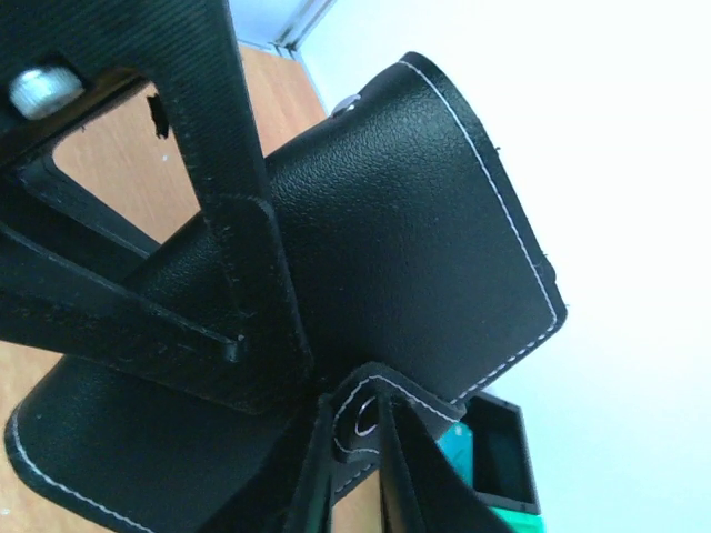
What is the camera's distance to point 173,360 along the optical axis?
0.074 m

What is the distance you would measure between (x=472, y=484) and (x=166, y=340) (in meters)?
0.533

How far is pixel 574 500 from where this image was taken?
569 mm

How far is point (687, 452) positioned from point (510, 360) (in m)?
0.539

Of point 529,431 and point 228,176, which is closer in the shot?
point 228,176

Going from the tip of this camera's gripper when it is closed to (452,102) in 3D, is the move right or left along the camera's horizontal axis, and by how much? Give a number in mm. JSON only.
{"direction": "right", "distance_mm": 17}

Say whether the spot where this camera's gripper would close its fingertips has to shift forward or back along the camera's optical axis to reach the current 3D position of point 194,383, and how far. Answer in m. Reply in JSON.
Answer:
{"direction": "back", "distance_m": 0.018}

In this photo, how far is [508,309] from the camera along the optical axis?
9.6 centimetres

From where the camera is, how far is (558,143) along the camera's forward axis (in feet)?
1.686

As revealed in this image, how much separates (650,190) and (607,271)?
99 millimetres

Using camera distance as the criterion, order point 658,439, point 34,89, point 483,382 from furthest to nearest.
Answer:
1. point 658,439
2. point 483,382
3. point 34,89

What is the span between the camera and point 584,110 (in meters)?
0.491

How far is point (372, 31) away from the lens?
2.162 feet

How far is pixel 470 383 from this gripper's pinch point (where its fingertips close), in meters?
0.028

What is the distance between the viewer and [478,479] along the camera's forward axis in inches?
20.77

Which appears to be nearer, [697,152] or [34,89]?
[34,89]

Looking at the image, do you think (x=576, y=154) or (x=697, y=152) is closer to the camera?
(x=697, y=152)

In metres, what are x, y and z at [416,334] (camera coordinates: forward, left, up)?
(0.092, -0.013, -0.015)

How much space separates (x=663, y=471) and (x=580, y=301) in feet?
0.698

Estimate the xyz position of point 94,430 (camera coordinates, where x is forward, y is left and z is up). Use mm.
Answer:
(79, 47, -31)

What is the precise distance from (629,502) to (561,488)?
78 mm

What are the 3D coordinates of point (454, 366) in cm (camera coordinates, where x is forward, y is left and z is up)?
(9.8, -2.3, -2.3)

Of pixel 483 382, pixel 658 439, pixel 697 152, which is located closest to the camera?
pixel 483 382

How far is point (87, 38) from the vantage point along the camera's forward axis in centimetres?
4.8

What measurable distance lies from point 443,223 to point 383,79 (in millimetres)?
29

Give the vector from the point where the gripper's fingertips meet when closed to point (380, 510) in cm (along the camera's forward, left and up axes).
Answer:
(33.1, -2.7, -20.9)

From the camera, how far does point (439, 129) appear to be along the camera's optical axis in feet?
0.256
